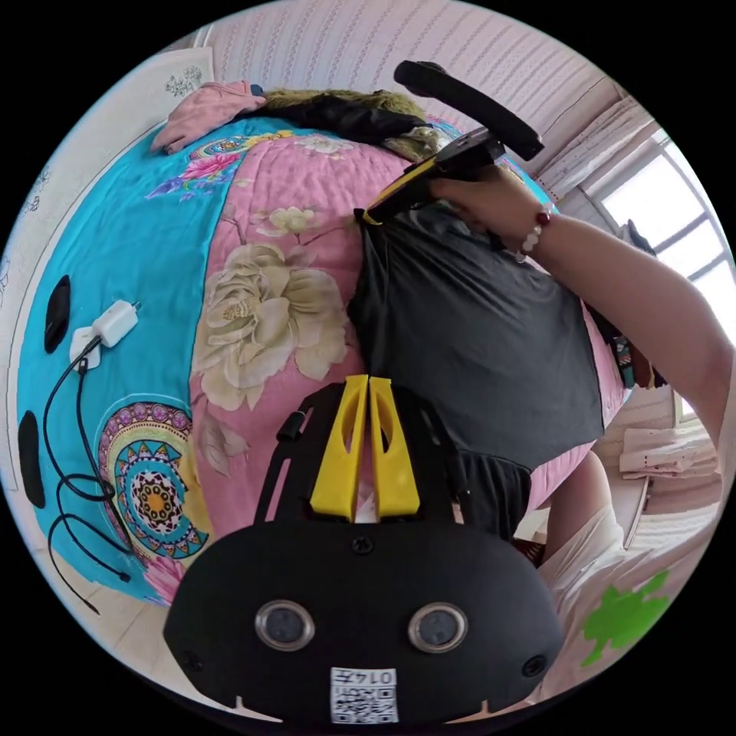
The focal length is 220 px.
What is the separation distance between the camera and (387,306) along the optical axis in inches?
8.95

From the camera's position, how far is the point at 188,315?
17.9 cm

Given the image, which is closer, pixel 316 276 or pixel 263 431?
pixel 263 431

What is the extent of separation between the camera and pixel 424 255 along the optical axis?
0.890 ft

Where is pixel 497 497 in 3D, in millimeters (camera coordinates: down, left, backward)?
(154, -160, -218)

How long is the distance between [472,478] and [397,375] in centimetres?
14.3

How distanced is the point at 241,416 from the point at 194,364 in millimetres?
73

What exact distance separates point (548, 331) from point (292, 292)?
1.553 ft

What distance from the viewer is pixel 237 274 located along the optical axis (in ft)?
0.67

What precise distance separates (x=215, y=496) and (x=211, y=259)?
258mm

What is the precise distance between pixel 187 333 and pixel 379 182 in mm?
407

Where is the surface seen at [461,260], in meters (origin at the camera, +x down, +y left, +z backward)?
(-0.184, -0.144, -0.300)

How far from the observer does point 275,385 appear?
0.575ft

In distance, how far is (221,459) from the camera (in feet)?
0.48

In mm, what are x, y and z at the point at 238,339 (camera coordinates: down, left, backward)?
(-34, 126, -180)

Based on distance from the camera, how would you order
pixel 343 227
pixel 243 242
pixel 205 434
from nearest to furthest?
1. pixel 205 434
2. pixel 243 242
3. pixel 343 227

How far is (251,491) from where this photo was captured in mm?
146

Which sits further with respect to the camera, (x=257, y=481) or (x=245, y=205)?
(x=245, y=205)

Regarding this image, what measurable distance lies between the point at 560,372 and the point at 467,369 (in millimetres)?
277

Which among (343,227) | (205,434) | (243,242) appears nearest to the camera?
(205,434)

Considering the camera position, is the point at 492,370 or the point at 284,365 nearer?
the point at 284,365

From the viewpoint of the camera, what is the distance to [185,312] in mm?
179

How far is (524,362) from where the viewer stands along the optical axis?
286 millimetres
